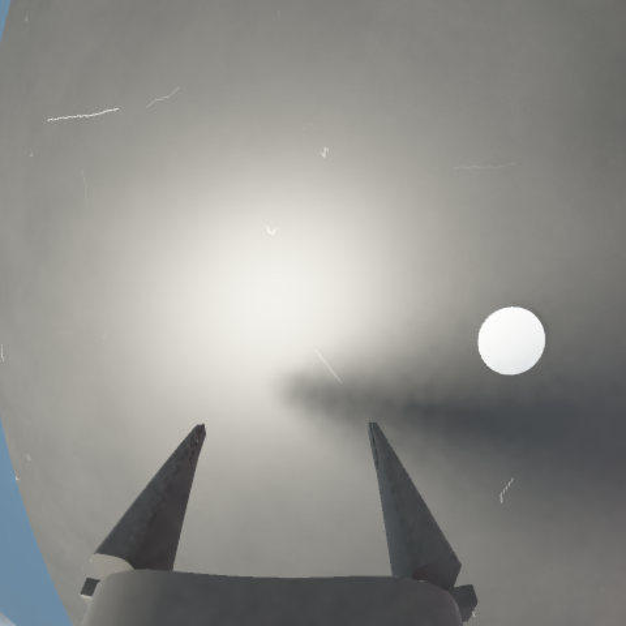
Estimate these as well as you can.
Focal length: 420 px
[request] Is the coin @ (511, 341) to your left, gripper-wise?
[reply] nope
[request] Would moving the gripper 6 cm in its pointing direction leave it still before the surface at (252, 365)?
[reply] nope
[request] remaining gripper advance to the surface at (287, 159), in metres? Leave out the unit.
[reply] 0.045
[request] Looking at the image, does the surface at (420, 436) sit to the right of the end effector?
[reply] yep
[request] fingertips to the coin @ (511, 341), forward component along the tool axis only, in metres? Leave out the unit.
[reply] 0.006
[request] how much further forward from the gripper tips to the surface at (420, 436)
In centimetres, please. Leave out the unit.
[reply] 1.1
